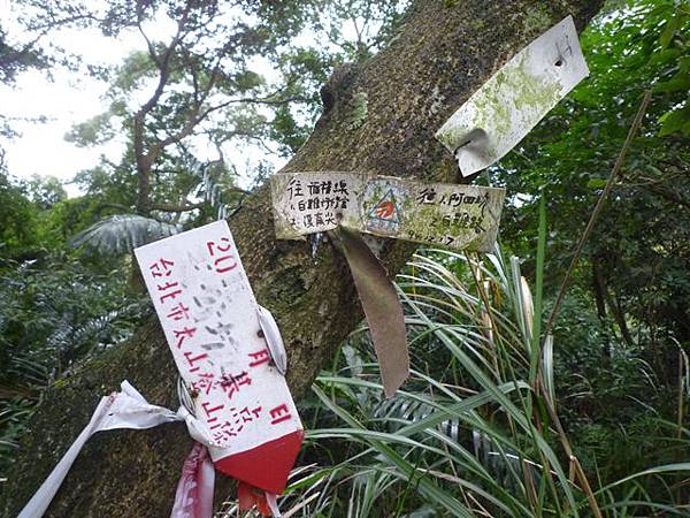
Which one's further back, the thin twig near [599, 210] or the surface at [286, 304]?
the thin twig near [599, 210]

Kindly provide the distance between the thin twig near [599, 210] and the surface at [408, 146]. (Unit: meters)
0.361 meters

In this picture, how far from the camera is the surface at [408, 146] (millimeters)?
1116 millimeters

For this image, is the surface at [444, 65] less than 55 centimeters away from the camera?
no

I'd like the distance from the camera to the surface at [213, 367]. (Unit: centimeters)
95.6 centimeters

